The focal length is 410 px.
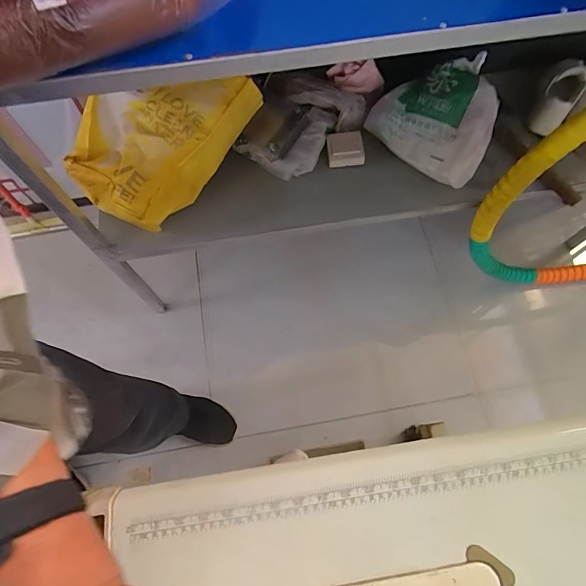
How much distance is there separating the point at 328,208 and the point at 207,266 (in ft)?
1.71

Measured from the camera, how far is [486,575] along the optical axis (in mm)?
409

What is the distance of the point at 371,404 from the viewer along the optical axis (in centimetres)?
162.7

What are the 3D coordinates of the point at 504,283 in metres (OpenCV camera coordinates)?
(0.733, -0.033, 1.417)

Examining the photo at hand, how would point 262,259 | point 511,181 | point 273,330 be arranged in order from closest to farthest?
point 511,181 < point 262,259 < point 273,330

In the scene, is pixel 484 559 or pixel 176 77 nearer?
pixel 484 559

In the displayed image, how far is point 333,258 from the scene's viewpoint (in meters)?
1.33

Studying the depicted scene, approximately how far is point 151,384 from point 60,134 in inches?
35.08

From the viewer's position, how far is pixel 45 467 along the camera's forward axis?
0.25m

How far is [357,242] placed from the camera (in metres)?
1.27

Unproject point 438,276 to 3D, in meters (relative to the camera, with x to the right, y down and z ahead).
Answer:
(0.514, -0.058, 1.445)

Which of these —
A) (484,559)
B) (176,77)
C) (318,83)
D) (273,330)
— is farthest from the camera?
(273,330)

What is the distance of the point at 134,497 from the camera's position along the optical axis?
443mm

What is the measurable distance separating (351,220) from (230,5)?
0.56 m

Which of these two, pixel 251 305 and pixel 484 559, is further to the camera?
pixel 251 305

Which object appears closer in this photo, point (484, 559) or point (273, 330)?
point (484, 559)

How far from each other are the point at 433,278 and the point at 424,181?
541 millimetres

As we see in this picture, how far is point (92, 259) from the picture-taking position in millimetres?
1412

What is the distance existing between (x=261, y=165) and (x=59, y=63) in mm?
589

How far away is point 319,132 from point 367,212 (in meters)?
0.23

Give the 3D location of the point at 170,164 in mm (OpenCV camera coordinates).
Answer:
(-261, -275, 872)

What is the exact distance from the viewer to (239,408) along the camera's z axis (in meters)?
1.66

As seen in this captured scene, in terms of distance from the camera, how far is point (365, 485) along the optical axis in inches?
17.25
